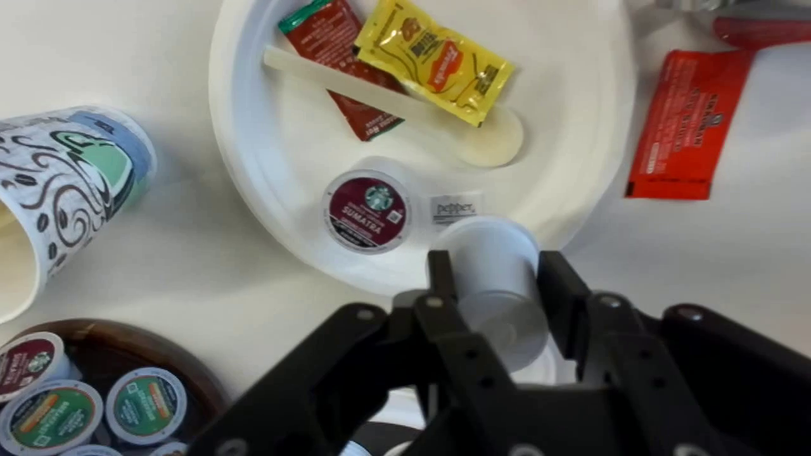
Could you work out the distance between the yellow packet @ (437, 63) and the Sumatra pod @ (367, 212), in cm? I'd say 8.6 cm.
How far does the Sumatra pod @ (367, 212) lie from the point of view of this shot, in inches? It's roughly 9.7 in from the lens.
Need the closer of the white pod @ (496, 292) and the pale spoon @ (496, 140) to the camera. The white pod is nearer the lens.
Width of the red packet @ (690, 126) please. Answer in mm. Roughly 48 mm.
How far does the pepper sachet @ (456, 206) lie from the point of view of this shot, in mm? Approximately 290 mm.
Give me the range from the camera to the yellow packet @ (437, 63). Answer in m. It's about 0.242 m away.
